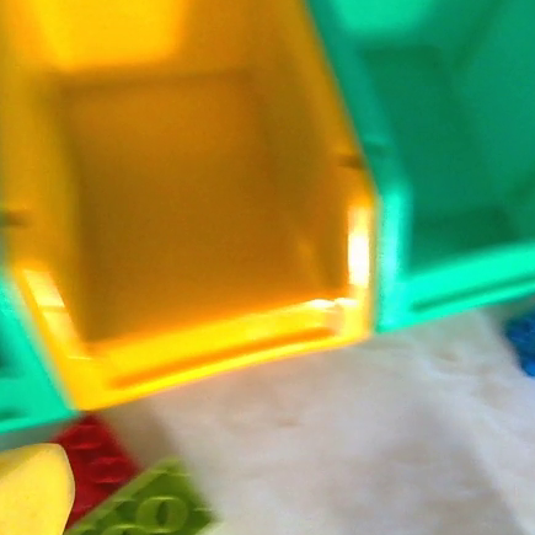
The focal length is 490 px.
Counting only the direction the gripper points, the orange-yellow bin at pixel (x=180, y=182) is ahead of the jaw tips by 6.8 inches.
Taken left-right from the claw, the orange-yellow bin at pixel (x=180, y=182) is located 2.6 inches to the left.
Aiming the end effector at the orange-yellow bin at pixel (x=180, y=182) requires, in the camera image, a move up.
